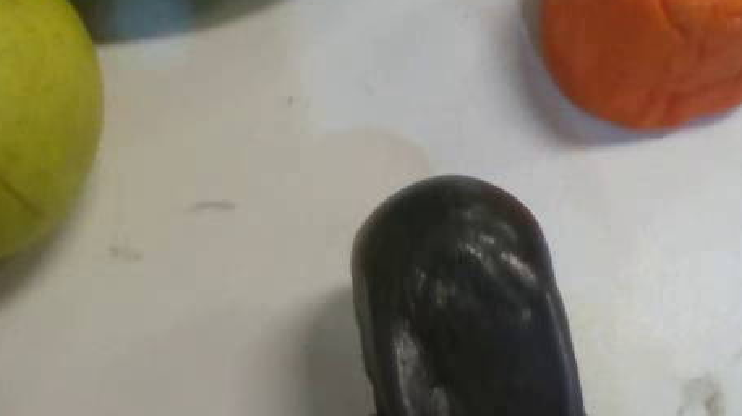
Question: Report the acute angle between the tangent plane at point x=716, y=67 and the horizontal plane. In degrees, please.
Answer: roughly 81°

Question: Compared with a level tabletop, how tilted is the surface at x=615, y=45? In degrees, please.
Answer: roughly 80°

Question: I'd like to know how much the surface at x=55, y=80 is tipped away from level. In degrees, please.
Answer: roughly 57°

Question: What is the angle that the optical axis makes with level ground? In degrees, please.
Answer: roughly 70°

